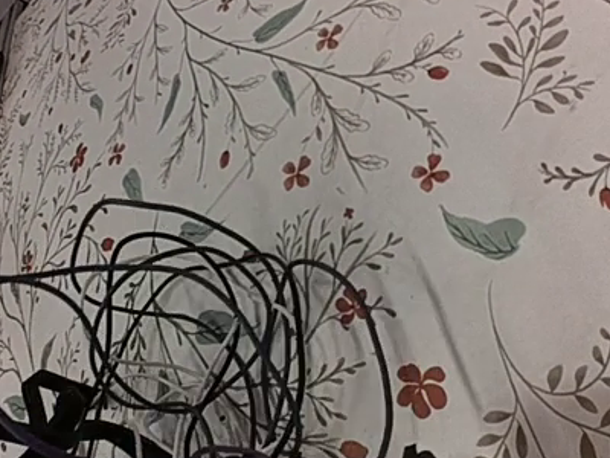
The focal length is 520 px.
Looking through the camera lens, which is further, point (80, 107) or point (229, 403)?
point (80, 107)

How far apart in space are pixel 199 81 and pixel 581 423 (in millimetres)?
225

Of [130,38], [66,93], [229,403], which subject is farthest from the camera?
[66,93]

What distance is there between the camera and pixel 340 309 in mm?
169

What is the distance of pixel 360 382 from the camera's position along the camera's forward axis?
0.516 ft

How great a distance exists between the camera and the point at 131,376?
217 millimetres

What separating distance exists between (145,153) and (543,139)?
194 millimetres

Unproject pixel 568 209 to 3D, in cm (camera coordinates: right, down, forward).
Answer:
(7.5, -0.5, 13.6)

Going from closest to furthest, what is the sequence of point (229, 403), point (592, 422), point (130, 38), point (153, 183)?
1. point (592, 422)
2. point (229, 403)
3. point (153, 183)
4. point (130, 38)

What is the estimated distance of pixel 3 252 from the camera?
1.104ft

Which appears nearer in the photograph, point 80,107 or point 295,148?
point 295,148

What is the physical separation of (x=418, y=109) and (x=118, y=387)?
0.570 feet

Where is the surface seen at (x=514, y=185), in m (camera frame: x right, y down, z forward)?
(0.063, -0.013, 0.147)

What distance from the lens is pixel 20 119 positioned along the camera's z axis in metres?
0.396

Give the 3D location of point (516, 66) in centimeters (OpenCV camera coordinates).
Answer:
(7.0, -5.4, 15.8)

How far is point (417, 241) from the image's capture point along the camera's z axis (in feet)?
0.527

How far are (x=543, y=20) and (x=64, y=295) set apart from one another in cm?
26.5

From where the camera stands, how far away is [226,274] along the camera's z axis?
203mm

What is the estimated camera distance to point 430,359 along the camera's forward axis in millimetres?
147

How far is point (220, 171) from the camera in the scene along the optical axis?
0.223m

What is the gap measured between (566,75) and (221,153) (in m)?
0.145

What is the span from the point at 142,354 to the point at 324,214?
0.104 m

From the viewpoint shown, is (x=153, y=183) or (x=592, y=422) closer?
(x=592, y=422)
